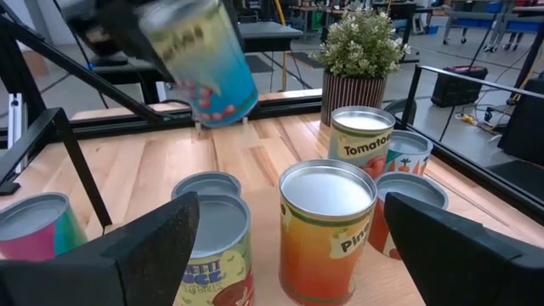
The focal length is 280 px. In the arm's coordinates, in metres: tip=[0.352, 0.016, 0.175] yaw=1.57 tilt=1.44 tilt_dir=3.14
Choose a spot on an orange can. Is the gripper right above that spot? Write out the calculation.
Orange can: at (327, 229)
Going straight down, the gripper lands: below the image
Error right in the image ≈ 0.024 m
Error up in the image ≈ 0.042 m
Image right, in the arm's axes = (cos(yaw), sin(yaw)) = (cos(1.57), sin(1.57)) = (0.001, 1.000)
Image up, in the arm's axes = (-sin(yaw), cos(yaw)) = (-1.000, 0.001)
Move = error right × image right + error up × image up = 0.024 × (0.001, 1.000) + 0.042 × (-1.000, 0.001) = (-0.042, 0.024) m
Goal = tip + move = (0.352, 0.016) + (-0.042, 0.024) = (0.310, 0.040) m
Length of the move = √((-0.042)² + 0.024²) = 0.048 m
Lined up (within 0.02 m)? 0.048 ≥ 0.02, so no
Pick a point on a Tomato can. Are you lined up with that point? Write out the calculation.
Tomato can: at (362, 139)
Going straight down, the gripper lands: below the image
Error right in the image ≈ 0.082 m
Error up in the image ≈ 0.163 m
Image right, in the arm's axes = (cos(yaw), sin(yaw)) = (cos(1.57), sin(1.57)) = (0.001, 1.000)
Image up, in the arm's axes = (-sin(yaw), cos(yaw)) = (-1.000, 0.001)
Move = error right × image right + error up × image up = 0.082 × (0.001, 1.000) + 0.163 × (-1.000, 0.001) = (-0.163, 0.082) m
Goal = tip + move = (0.352, 0.016) + (-0.163, 0.082) = (0.189, 0.098) m
Length of the move = √((-0.163)² + 0.082²) = 0.182 m
Lined up (within 0.02 m)? 0.182 ≥ 0.02, so no
